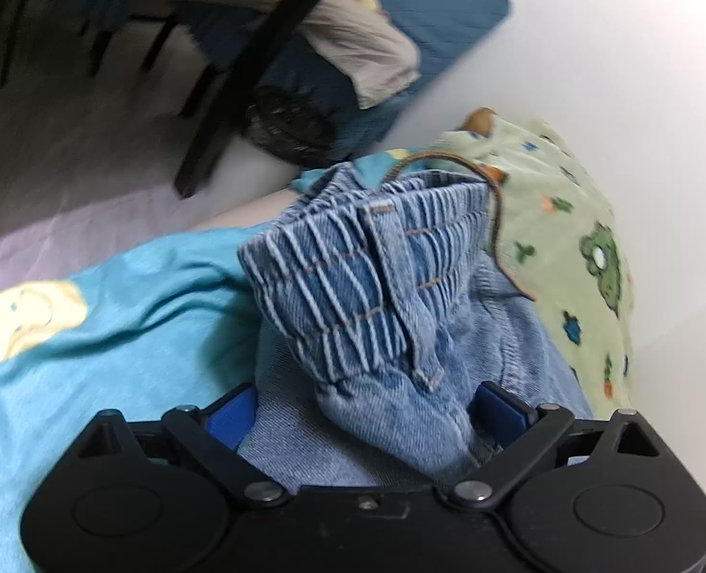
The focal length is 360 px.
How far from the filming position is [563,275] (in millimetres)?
524

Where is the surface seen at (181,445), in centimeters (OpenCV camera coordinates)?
(-4.3, 3.9, 7.5)

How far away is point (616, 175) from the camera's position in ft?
2.806

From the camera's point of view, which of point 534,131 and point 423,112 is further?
point 423,112

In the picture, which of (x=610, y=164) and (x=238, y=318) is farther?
(x=610, y=164)

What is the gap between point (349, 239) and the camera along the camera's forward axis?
12.0 centimetres

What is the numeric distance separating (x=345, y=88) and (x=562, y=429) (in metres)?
0.771

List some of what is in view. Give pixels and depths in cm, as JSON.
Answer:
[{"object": "dark table leg", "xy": [245, 86], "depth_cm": 53.7}, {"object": "teal bed sheet", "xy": [121, 319], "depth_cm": 14.4}]

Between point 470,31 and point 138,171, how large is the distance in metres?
0.954

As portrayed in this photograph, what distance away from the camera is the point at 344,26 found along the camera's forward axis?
1.916ft

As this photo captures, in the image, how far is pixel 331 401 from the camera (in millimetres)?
118

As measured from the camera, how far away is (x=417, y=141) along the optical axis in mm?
1073

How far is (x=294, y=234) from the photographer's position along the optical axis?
117 millimetres

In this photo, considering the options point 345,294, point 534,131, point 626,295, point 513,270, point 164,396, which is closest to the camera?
point 345,294

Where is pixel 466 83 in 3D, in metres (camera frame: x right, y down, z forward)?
(0.340, -0.631, 0.933)

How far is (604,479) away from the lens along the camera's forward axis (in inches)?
2.01

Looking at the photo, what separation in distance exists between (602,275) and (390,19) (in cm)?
88.9

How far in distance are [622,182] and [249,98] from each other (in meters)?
1.071
